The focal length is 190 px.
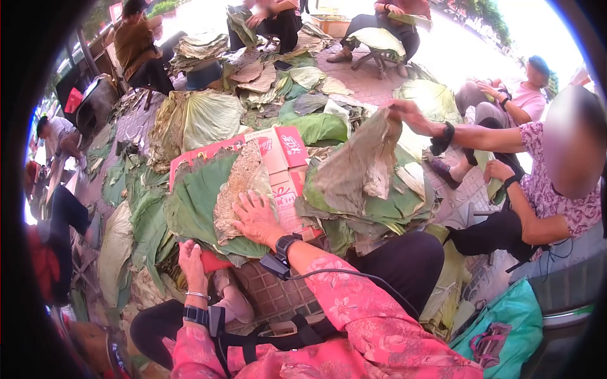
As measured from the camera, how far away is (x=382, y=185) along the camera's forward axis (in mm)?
435

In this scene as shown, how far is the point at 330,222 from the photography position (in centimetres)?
51.2

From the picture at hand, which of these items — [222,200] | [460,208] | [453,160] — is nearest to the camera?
[222,200]

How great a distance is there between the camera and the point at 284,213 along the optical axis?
1.679 feet

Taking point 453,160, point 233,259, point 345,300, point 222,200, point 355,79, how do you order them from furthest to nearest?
point 355,79 > point 453,160 > point 222,200 > point 233,259 > point 345,300

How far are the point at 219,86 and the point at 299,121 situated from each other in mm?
783

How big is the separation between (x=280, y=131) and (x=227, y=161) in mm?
207

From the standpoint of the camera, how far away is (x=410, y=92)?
102.6 cm

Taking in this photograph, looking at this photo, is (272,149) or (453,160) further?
(453,160)

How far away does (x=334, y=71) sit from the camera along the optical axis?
1209 mm

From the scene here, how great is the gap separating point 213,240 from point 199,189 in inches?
5.99

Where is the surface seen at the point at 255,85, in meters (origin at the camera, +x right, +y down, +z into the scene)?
(-0.375, -0.628, 0.938)

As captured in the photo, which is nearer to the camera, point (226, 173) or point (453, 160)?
point (226, 173)

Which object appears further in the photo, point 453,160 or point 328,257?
point 453,160

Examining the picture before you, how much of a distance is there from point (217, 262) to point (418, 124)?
59.9 centimetres

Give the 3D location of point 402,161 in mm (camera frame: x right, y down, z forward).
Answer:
(278, -117, 620)

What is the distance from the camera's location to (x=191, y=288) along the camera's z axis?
30.8 centimetres

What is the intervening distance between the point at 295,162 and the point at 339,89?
0.730m

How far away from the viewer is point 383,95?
3.690 feet

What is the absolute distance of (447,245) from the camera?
1.825ft

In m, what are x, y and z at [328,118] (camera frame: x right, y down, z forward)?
(0.029, -0.306, 0.732)

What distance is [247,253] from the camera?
428 mm

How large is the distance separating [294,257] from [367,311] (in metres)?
0.196
